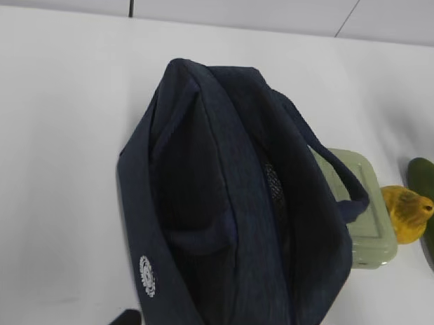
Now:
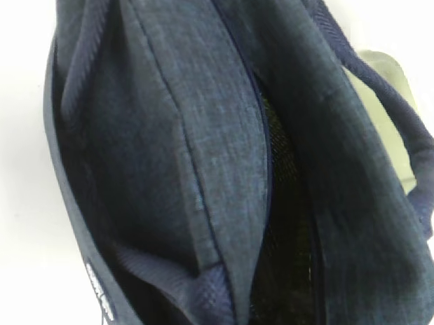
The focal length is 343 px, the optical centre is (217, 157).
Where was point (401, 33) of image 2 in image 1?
[366, 139]
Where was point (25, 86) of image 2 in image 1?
[104, 119]
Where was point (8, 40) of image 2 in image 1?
[100, 90]
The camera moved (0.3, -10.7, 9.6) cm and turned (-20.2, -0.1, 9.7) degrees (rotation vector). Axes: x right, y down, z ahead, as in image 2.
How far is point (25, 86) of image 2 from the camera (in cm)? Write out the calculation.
Same point in image 1: (104, 119)
Lens distortion: small
With the camera's turn undone = (104, 119) rotated by (20.2, 0.1, -9.7) degrees = (77, 9)
Shift in y = 9 - 86 = -77 px
Pixels from centre = 9 - 157 = -148 px
Depth = (focal length · move down - pixels from centre · move ahead) / shift = (343 · (-10.7) - (-148) · 9.6) / (-77) = (-3670.1 - (-1420.8)) / (-77) = -2249.3 / (-77) = 29.2 cm
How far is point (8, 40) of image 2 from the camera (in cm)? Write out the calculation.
Same point in image 1: (100, 90)
Lens distortion: small
With the camera's turn undone = (100, 90) rotated by (20.2, 0.1, -9.7) degrees = (63, -25)
Shift in y = -25 - 40 = -65 px
Pixels from centre = -25 - 157 = -182 px
Depth = (focal length · move down - pixels from centre · move ahead) / shift = (343 · (-10.7) - (-182) · 9.6) / (-65) = (-3670.1 - (-1747.2)) / (-65) = -1922.9 / (-65) = 29.6 cm
